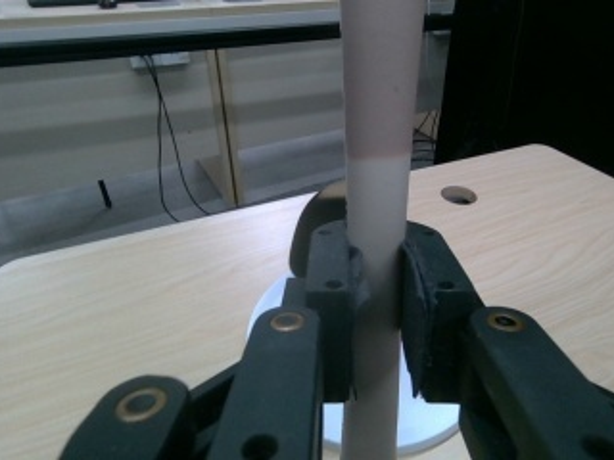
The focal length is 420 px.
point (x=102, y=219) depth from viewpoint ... 165 centimeters.
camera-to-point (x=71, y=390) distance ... 34 centimeters.
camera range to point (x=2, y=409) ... 33 centimeters.
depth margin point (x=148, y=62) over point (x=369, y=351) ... 118 centimeters.
